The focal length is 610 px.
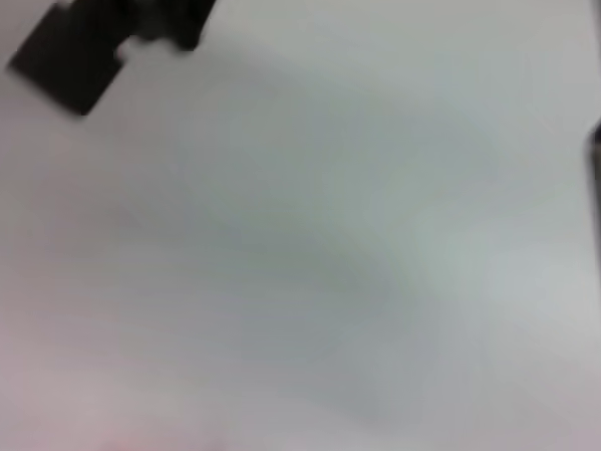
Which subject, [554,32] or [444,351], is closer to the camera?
[444,351]

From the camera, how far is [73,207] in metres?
0.236

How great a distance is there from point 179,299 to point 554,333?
0.531 feet

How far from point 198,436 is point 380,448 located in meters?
0.067

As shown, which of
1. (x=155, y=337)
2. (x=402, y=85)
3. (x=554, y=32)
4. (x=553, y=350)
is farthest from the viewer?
(x=554, y=32)

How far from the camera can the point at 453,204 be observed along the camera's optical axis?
0.285m

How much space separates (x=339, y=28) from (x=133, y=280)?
0.563 feet

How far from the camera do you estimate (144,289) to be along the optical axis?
229mm

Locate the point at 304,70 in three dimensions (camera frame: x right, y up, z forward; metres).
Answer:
(0.002, 0.075, 0.298)

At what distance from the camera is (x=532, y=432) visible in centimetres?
24.5

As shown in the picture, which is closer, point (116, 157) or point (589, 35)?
point (116, 157)

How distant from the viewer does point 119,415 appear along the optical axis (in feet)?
0.681

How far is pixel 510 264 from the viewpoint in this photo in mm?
279

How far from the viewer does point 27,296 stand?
217mm

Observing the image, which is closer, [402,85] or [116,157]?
[116,157]

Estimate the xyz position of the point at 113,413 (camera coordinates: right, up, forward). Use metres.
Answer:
(-0.063, -0.063, 0.207)

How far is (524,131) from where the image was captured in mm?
320

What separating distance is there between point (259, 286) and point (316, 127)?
3.37 inches

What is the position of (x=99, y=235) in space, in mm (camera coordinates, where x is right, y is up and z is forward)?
(-76, -4, 233)

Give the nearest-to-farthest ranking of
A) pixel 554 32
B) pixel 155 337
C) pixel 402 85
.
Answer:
pixel 155 337, pixel 402 85, pixel 554 32

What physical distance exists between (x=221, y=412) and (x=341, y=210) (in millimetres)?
100

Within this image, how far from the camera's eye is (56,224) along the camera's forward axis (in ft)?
0.757

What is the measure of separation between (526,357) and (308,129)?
5.41 inches
